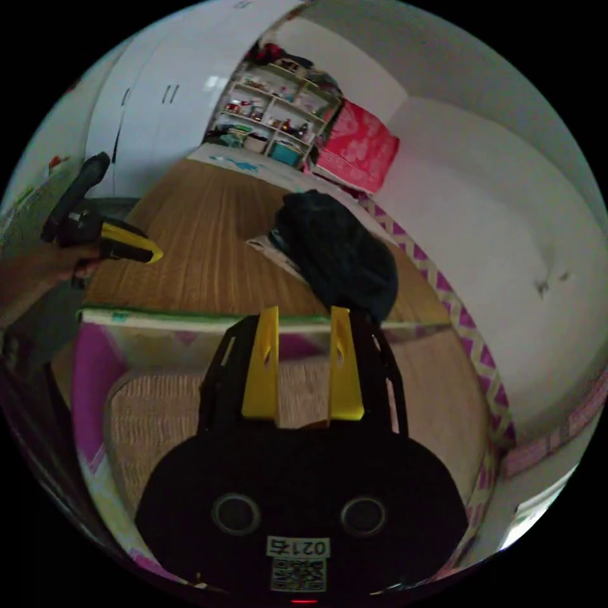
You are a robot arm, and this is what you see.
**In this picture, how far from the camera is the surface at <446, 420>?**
The surface at <446, 420> sits about 55.1 centimeters away.

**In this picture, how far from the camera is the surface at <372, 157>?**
The surface at <372, 157> sits about 181.1 centimeters away.

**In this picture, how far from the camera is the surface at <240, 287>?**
The surface at <240, 287> sits about 43.1 centimeters away.

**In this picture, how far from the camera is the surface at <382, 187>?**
The surface at <382, 187> sits about 208.2 centimeters away.

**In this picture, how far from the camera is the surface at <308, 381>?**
The surface at <308, 381> sits about 38.1 centimeters away.

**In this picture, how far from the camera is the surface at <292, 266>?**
The surface at <292, 266> sits about 54.7 centimeters away.

